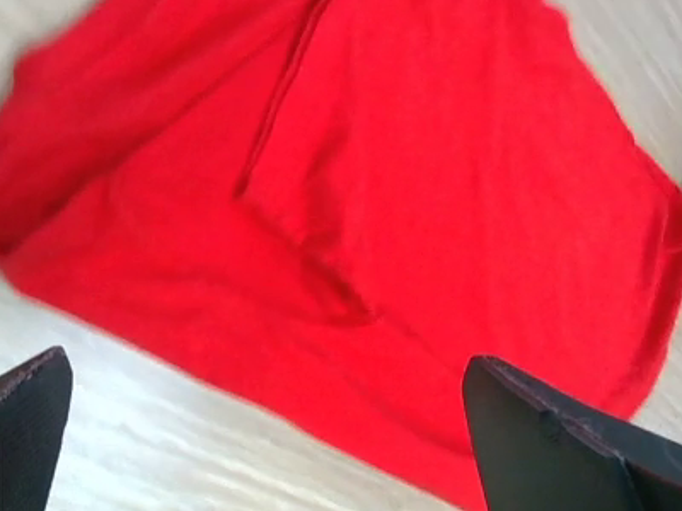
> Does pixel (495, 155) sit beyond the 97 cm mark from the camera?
no
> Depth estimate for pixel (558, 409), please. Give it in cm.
Close to 11.1 cm.
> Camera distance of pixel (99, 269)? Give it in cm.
It's about 32.1 cm away.
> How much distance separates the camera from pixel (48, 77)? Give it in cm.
29.9 cm.
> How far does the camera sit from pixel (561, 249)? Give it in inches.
Roughly 22.1 in from the viewpoint.
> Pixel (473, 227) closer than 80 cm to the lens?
yes
